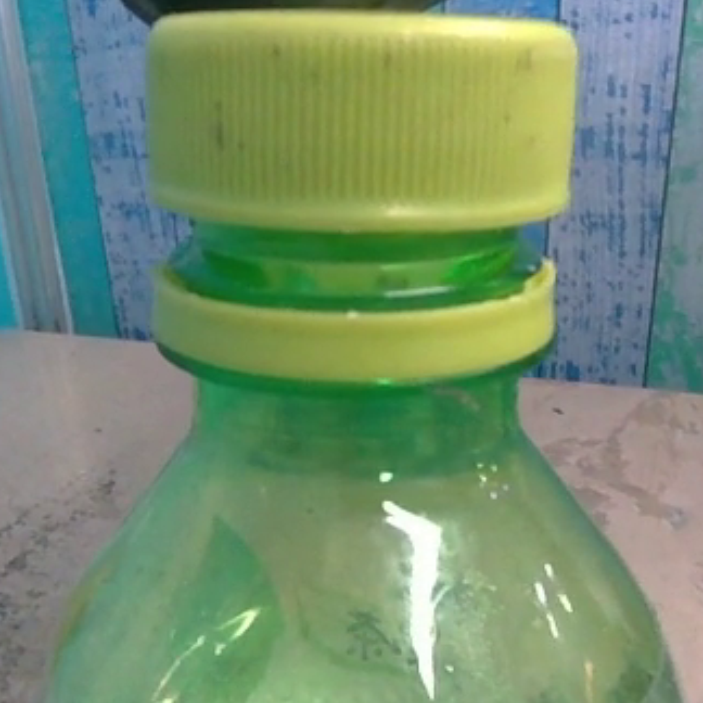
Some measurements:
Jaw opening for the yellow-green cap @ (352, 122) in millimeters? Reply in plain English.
roughly 14 mm
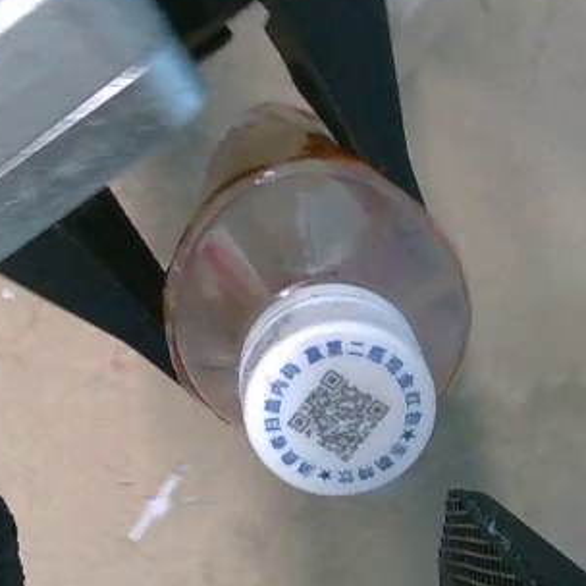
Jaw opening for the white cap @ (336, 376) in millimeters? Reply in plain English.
roughly 29 mm
